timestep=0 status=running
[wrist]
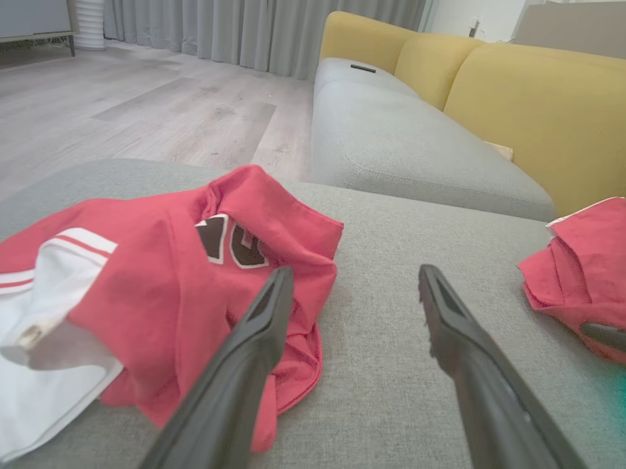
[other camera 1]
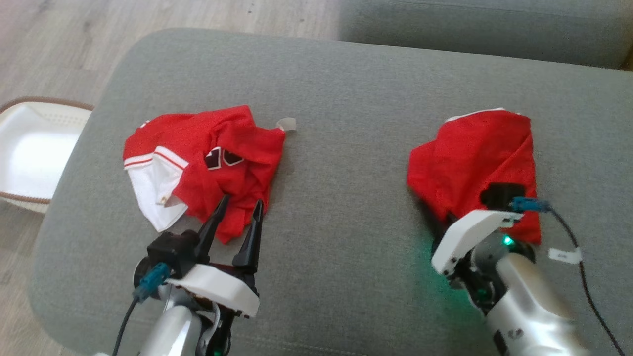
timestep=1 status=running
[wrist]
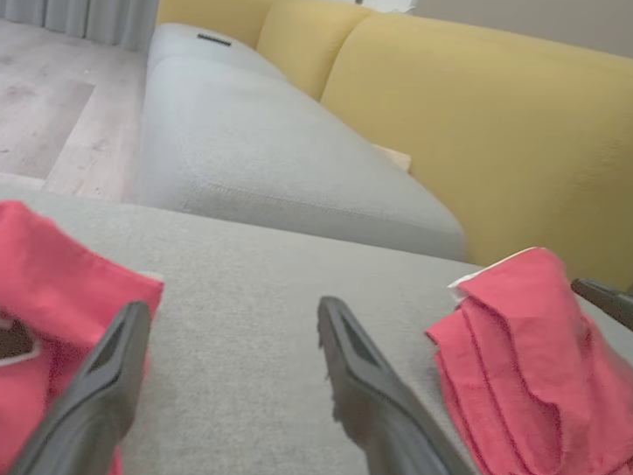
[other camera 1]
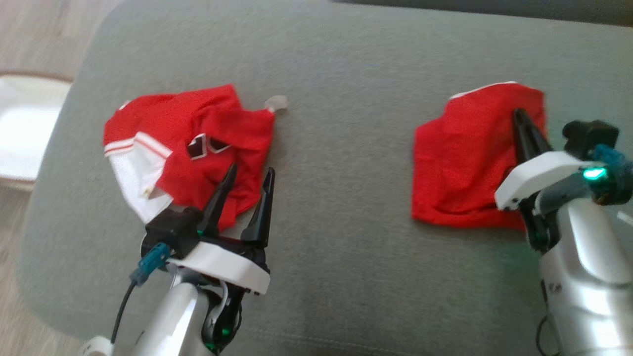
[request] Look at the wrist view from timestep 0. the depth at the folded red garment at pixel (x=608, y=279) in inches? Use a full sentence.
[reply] The folded red garment at pixel (x=608, y=279) appears at a camera distance of 9.1 in.
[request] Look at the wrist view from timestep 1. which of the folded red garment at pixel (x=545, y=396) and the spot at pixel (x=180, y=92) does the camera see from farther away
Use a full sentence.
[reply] For the folded red garment at pixel (x=545, y=396) versus the spot at pixel (x=180, y=92), the deeper object is the spot at pixel (x=180, y=92).
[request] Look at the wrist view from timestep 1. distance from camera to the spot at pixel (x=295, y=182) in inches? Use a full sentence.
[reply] The camera sees the spot at pixel (x=295, y=182) at a depth of 27.3 in.
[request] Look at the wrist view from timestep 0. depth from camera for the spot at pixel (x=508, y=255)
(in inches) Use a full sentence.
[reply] From the lens, the spot at pixel (x=508, y=255) is about 13.4 in away.
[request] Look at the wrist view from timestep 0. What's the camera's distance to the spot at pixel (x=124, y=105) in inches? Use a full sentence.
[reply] From the lens, the spot at pixel (x=124, y=105) is about 67.5 in away.
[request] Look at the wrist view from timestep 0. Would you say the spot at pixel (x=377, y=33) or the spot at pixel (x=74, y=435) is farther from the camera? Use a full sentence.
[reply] Comparing the spot at pixel (x=74, y=435) and the spot at pixel (x=377, y=33), the more distant object is the spot at pixel (x=377, y=33).
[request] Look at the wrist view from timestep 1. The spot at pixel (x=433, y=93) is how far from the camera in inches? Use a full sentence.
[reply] Seen from the camera, the spot at pixel (x=433, y=93) lies at a depth of 43.8 in.
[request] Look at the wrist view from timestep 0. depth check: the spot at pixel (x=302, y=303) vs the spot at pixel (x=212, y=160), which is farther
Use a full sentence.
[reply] Between the spot at pixel (x=302, y=303) and the spot at pixel (x=212, y=160), the object deeper in the scene is the spot at pixel (x=212, y=160).
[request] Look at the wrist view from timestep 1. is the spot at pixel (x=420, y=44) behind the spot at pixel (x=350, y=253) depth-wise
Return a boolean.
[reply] true
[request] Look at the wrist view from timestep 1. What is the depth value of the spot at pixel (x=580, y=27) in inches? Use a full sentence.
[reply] Relative to the camera, the spot at pixel (x=580, y=27) sits at a depth of 46.8 in.
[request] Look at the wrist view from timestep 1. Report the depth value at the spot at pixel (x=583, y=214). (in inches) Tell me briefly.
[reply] The depth of the spot at pixel (x=583, y=214) is 31.0 in.
